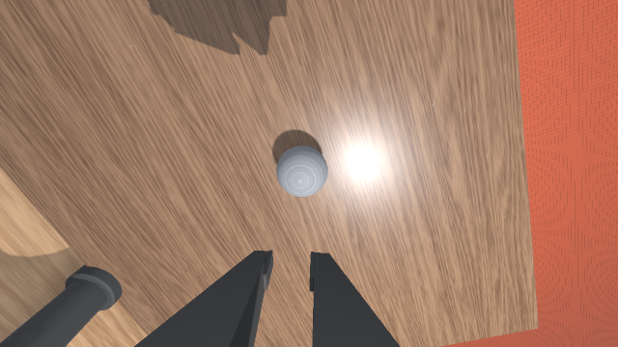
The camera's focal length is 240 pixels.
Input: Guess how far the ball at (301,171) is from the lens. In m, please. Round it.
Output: Approximately 0.28 meters
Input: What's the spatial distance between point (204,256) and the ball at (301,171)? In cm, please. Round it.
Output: Approximately 26 centimeters
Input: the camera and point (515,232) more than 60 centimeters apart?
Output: No
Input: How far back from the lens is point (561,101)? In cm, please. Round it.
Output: Approximately 89 centimeters
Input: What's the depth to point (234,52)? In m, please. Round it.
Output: Approximately 0.30 meters
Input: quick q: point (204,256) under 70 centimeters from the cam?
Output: Yes
